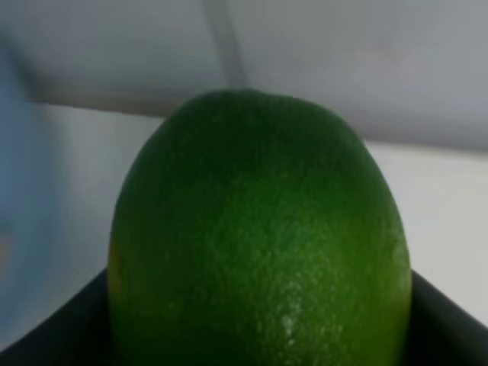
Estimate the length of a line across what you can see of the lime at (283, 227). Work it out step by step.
Actual size ≈ 5.7 cm
Opposite edges: (112, 227), (402, 227)
Size in pixels = 402 − 112 = 290 px
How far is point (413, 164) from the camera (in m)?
0.242
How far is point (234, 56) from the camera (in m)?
0.214
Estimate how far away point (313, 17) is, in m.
0.180
